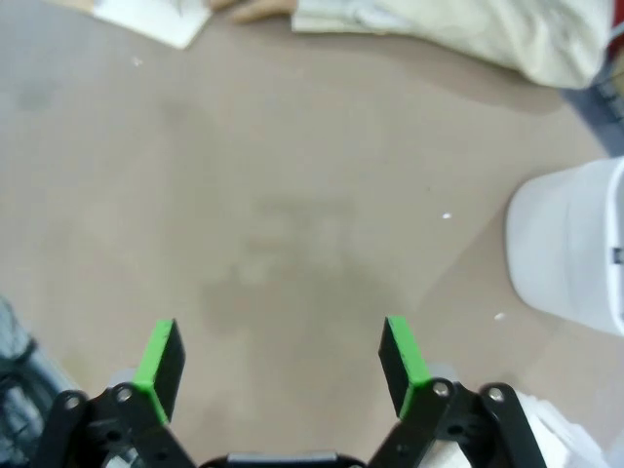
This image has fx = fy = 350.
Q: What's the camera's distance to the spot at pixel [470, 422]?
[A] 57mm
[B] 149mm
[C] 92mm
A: C
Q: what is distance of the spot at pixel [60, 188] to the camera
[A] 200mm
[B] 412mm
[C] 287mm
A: C
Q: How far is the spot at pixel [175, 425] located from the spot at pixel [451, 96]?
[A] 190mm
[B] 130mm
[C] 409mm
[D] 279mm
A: C
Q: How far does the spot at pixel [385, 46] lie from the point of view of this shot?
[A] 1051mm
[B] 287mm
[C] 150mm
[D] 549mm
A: B
